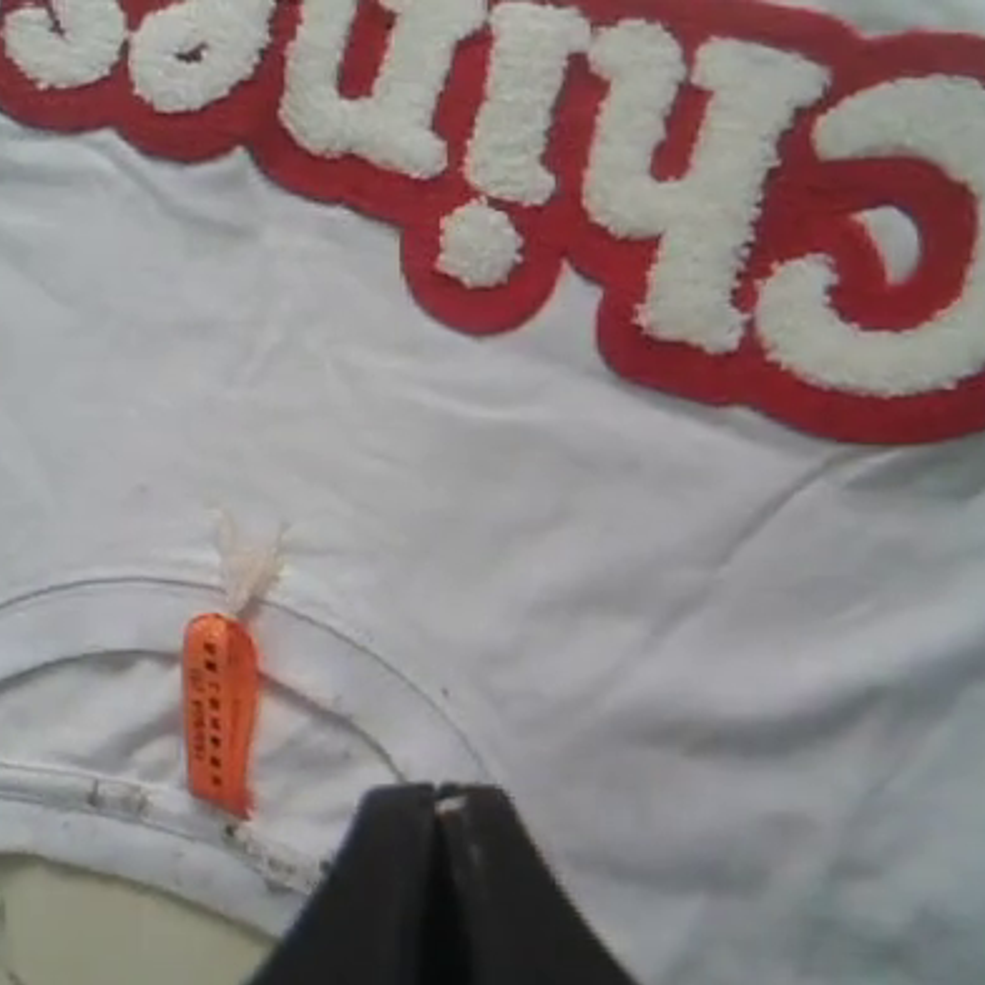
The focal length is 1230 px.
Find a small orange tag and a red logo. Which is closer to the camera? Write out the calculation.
Small orange tag: at (219, 647), depth: about 29.7 cm
Red logo: at (845, 232), depth: about 26.9 cm
Compare the depths: 26.9 < 29.7
Answer: red logo
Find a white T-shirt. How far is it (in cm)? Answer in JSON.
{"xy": [722, 390], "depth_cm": 27.7}
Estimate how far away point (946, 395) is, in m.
0.266
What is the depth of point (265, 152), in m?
0.300
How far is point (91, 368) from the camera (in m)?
0.315
